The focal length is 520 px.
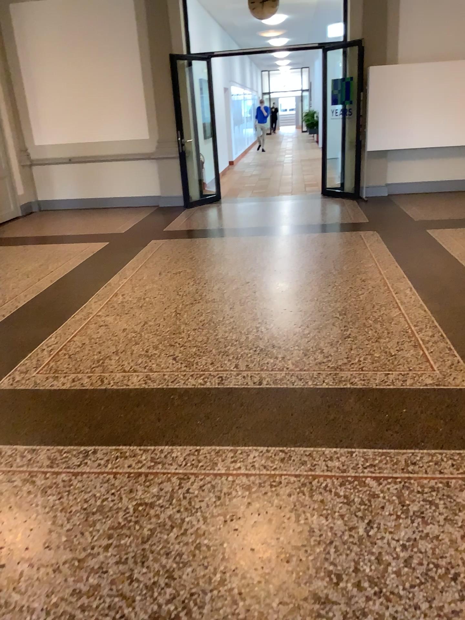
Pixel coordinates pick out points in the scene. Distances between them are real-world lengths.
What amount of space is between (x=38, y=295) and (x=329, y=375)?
2881mm

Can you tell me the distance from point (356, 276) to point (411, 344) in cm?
136

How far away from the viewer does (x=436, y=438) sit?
7.58 feet

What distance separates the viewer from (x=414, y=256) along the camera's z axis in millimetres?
4848

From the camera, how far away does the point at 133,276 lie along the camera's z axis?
4926 millimetres

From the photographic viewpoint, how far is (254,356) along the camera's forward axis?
3.21 m

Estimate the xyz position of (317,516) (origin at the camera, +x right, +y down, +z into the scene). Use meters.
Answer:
(0.32, 0.80, 1.93)

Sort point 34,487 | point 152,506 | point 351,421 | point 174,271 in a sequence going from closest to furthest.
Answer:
point 152,506, point 34,487, point 351,421, point 174,271

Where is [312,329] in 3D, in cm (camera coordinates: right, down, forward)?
(56, 18, 355)

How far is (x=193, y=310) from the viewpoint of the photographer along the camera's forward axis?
13.2 ft

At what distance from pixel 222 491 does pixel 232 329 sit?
1.65 meters

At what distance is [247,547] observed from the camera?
1.81 metres

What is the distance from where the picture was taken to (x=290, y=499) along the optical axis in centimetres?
202

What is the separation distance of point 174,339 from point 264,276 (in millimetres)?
1423

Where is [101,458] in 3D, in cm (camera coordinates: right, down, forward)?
(-59, 70, 233)

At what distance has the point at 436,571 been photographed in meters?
1.67

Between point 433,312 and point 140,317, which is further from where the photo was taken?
point 140,317

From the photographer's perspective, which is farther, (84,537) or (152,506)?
(152,506)

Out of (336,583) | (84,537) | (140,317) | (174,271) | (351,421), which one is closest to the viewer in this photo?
(336,583)

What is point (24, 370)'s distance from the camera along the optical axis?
3.23 metres

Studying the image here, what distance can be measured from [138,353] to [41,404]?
72 cm

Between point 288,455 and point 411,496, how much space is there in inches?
21.0

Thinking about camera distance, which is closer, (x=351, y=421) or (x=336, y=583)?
(x=336, y=583)
